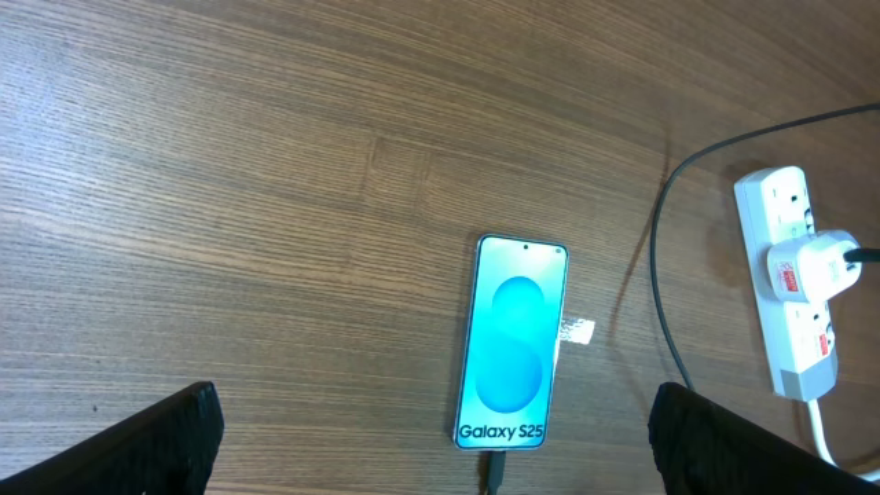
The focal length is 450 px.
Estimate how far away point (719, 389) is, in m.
0.39
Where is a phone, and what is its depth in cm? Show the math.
Pixel: (520, 268)
Endpoints: (498, 449), (525, 240)
Size in pixels = sqrt((525 - 498)^2 + (449 - 240)^2) = 211 px
Physical size: about 14.6 cm
Distance = focal length * physical size / size in pixels = 450 * 14.6 / 211 = 31.1 cm
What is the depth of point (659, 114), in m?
0.36
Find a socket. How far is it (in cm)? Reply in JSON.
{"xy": [774, 208], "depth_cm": 36.7}
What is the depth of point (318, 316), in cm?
27.4
